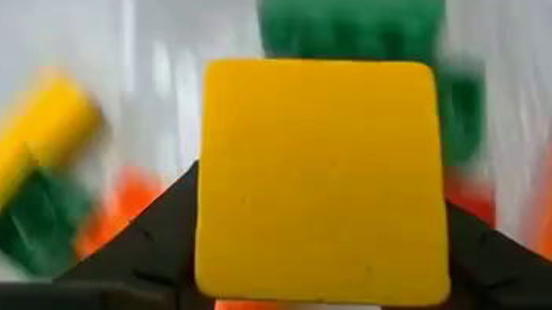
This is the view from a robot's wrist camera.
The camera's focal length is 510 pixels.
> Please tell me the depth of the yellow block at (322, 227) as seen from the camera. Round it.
6 cm
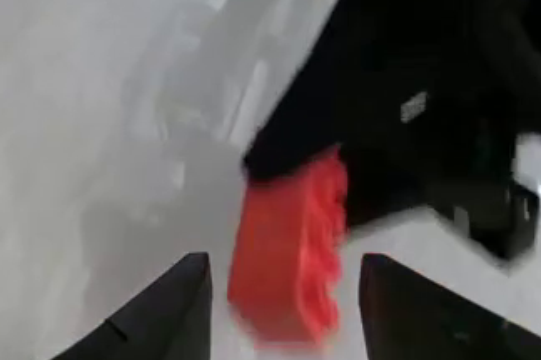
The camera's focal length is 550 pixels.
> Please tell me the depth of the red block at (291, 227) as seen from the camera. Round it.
15 cm
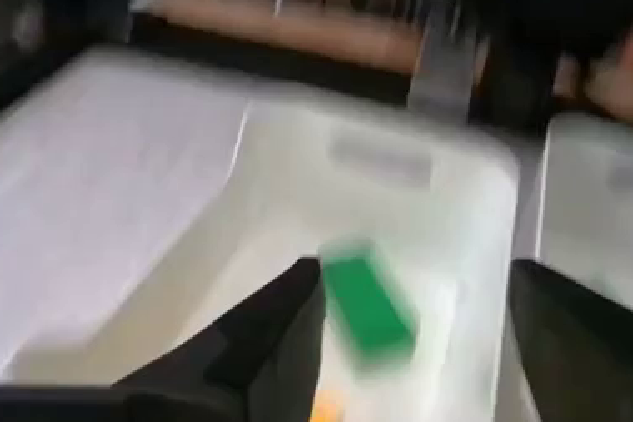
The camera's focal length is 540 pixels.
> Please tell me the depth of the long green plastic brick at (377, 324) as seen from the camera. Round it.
26 cm
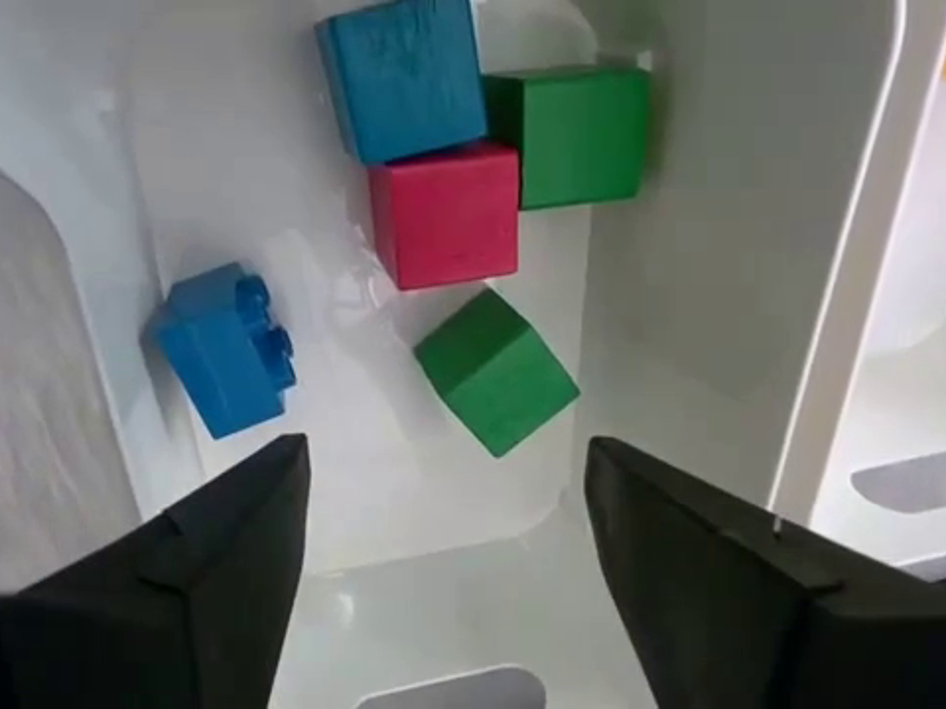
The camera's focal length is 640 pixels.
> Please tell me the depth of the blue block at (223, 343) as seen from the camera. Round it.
15 cm
